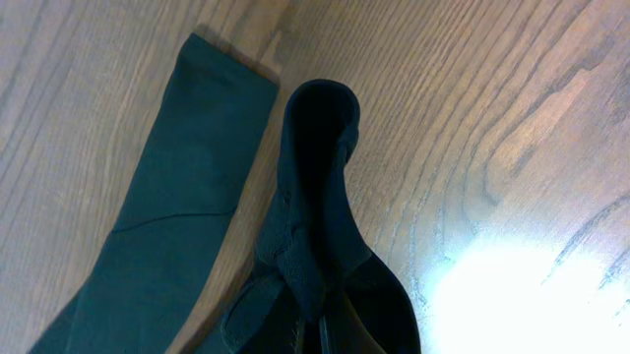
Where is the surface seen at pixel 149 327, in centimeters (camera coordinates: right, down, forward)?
(-15.3, 14.3, 29.7)

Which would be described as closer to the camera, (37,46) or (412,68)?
(412,68)

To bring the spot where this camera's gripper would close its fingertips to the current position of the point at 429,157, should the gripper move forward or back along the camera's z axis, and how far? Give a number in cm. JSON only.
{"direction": "forward", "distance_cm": 12.5}

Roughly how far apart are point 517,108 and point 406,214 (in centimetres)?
9.9

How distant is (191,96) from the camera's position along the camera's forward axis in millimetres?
265

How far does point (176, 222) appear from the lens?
0.924 ft

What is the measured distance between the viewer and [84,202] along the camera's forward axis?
30.9 cm

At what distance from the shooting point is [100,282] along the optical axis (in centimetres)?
30.8

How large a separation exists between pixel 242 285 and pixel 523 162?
22.8 cm

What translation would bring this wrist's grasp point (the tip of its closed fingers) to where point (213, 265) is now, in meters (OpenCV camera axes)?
(-0.086, 0.044, 0.182)

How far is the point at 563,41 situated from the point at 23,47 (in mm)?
454

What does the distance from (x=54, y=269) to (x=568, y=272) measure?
0.45 m

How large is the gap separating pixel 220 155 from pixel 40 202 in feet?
0.71

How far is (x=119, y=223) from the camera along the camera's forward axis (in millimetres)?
299

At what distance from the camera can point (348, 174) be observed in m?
0.23

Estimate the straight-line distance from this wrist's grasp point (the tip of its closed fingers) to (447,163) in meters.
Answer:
0.16

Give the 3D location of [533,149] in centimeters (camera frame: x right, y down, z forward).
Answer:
(14.1, -1.6, 20.2)

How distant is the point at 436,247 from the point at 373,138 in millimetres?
89

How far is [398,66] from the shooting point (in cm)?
21.9

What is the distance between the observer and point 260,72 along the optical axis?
24.7 centimetres

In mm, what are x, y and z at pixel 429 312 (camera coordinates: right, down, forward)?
(85, 99, 230)

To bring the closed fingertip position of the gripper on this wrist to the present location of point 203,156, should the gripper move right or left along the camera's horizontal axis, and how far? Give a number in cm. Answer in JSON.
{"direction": "left", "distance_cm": 9.1}

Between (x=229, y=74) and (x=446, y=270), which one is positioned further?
(x=229, y=74)

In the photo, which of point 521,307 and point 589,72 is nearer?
point 589,72

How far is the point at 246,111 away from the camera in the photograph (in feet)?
0.83

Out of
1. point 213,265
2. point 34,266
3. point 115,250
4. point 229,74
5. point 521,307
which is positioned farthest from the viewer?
point 34,266

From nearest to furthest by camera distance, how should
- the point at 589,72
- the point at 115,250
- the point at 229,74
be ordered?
1. the point at 589,72
2. the point at 229,74
3. the point at 115,250
